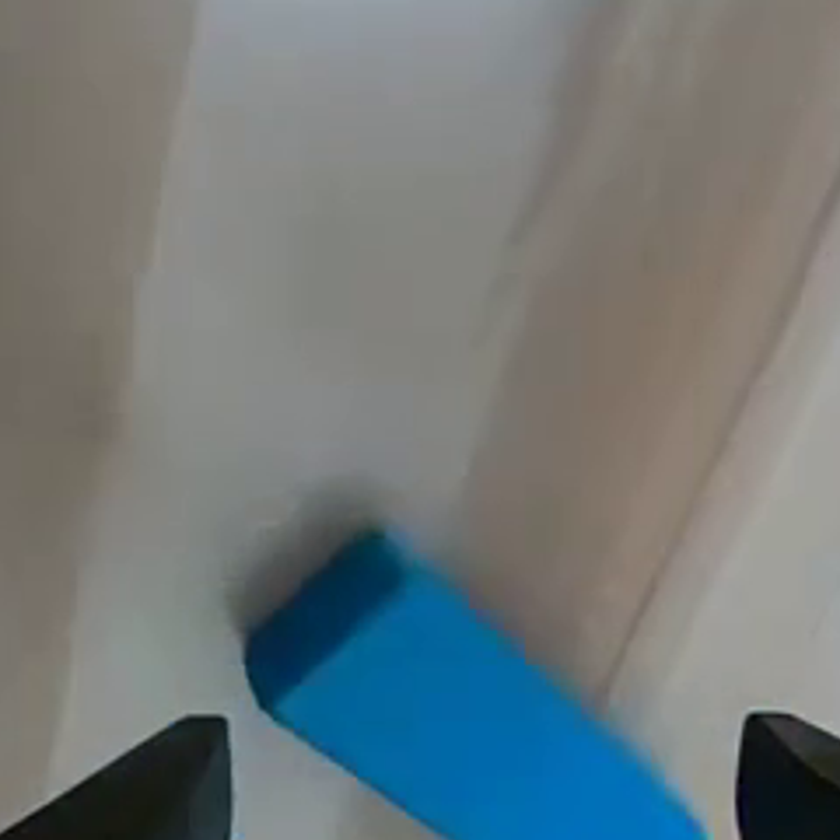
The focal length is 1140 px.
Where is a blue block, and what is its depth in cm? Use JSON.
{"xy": [393, 677], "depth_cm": 14.2}
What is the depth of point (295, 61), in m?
0.11
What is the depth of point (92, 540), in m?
0.13
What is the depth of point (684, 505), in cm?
15.4
